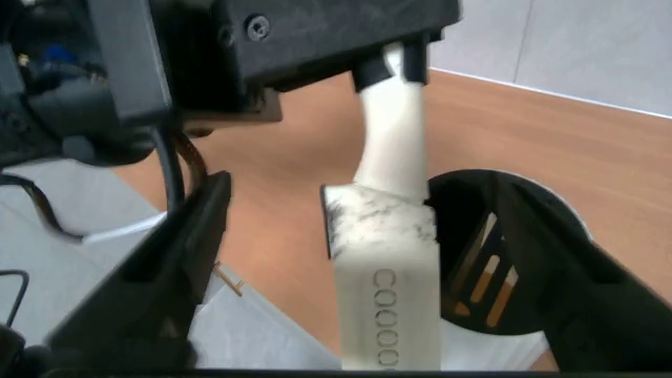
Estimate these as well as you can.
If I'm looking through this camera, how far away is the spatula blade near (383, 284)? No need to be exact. Estimated at 5 inches.
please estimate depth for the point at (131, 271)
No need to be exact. 3 inches or so.
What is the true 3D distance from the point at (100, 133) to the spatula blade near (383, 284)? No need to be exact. Straight line: 5 inches.
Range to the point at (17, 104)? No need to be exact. It's about 5 inches away.
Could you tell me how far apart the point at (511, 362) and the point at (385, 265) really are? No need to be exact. Around 7 inches, point to point.
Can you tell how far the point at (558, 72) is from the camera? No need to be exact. Estimated at 24 inches.
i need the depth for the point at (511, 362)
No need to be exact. The camera is 10 inches from the point at (511, 362).
